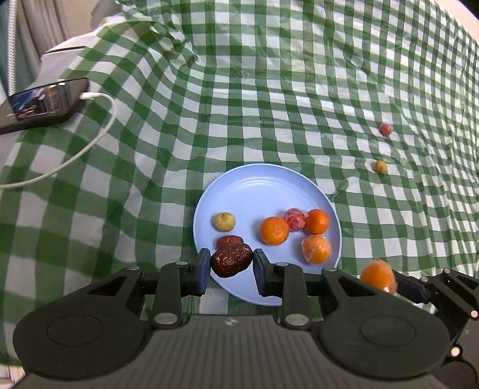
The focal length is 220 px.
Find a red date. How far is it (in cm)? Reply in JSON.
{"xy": [233, 259], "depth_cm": 13.9}
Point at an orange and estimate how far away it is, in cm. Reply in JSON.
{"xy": [273, 230], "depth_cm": 27.0}
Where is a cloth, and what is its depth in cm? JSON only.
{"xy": [215, 85], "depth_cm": 45.2}
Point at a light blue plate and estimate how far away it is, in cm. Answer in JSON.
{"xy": [255, 192], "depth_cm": 32.1}
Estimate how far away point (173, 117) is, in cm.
35.5
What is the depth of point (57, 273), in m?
0.128
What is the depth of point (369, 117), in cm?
45.5
